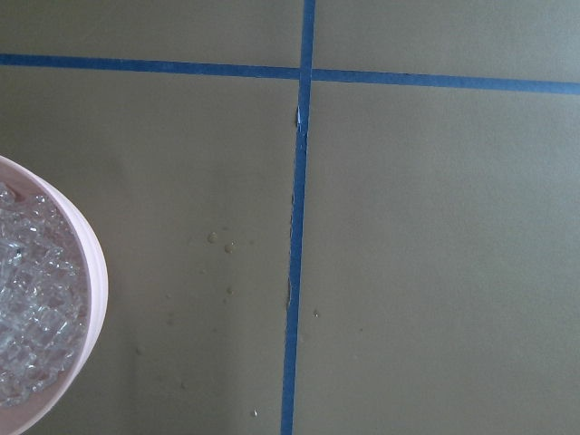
**From this vantage point, how far off is the bowl? Measure in inches.**
11.2 in

**Report the depth value at the spot at pixel (122, 99). Measure in inches.**
14.4 in

